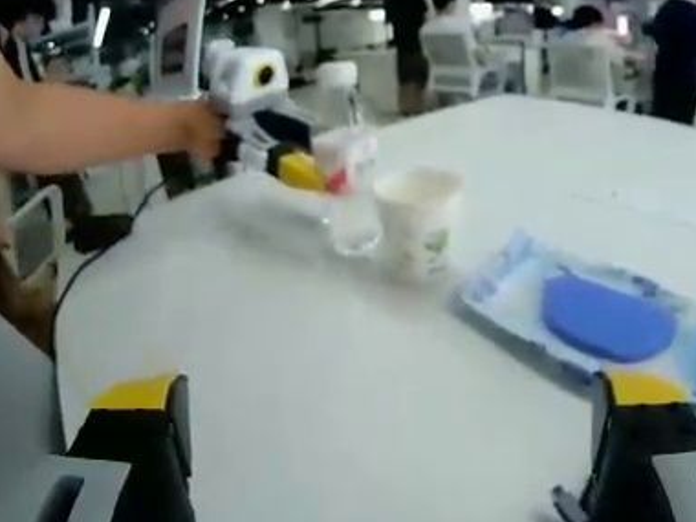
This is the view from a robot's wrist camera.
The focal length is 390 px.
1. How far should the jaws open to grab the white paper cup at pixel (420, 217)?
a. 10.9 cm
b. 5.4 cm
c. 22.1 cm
b. 5.4 cm
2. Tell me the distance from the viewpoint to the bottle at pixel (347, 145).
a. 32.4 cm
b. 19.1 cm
a. 32.4 cm
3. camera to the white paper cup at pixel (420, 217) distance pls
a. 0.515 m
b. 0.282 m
b. 0.282 m
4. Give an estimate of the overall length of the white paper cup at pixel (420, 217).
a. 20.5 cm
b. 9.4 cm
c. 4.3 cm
b. 9.4 cm
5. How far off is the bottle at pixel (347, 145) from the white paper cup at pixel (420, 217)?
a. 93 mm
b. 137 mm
a. 93 mm
